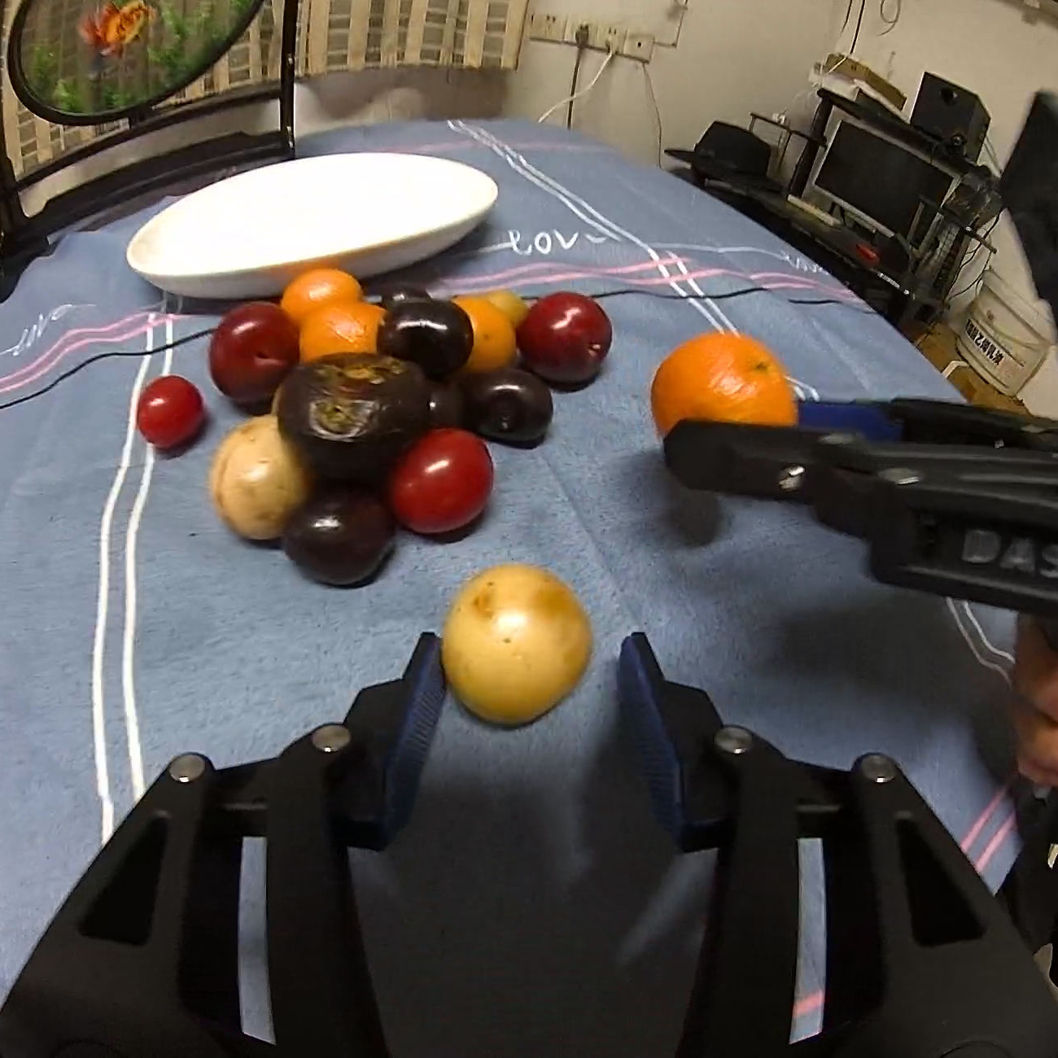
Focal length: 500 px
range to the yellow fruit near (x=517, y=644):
102 mm.
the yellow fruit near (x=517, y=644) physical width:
34 mm.
